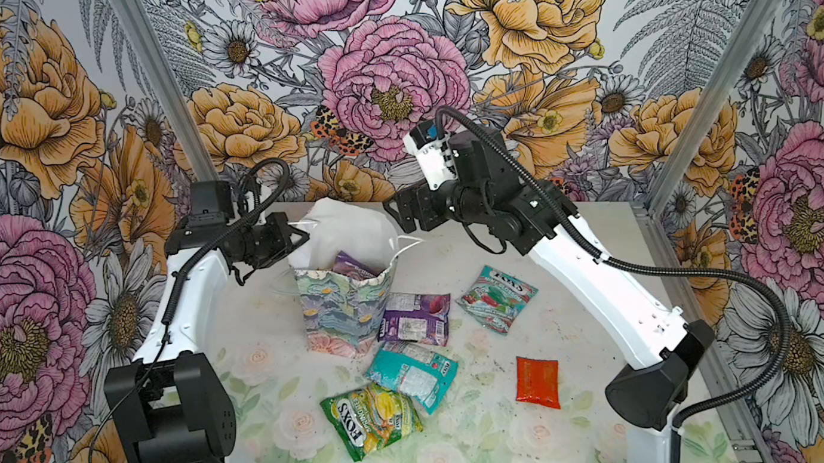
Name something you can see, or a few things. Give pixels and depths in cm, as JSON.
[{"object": "green Fox's candy packet", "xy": [375, 412], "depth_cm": 84.5}]
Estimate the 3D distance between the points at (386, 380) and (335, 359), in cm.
13.9
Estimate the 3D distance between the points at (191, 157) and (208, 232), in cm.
59.9
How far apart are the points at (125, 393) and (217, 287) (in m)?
0.17
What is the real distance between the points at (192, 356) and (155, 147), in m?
0.70
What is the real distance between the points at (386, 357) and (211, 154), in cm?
68.6
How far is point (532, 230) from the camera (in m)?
0.51
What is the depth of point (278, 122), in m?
1.08
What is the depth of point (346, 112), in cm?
105.7
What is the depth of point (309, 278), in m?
0.78
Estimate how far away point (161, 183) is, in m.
0.99
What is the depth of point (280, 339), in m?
0.98
